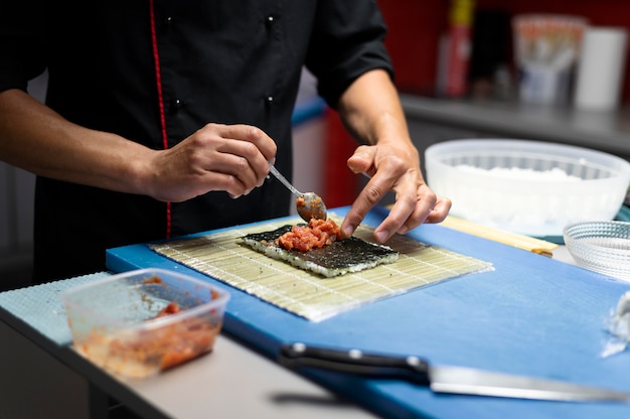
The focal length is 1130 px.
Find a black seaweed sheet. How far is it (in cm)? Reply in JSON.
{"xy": [323, 256], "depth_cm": 113.4}
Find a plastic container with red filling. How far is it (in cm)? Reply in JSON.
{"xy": [145, 320], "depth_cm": 100.3}
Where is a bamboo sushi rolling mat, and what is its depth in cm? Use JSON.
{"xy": [313, 285], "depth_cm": 107.0}
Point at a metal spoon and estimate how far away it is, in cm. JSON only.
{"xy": [303, 199], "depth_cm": 123.5}
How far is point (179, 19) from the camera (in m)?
1.280
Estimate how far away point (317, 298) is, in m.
1.038
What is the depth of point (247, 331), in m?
0.990
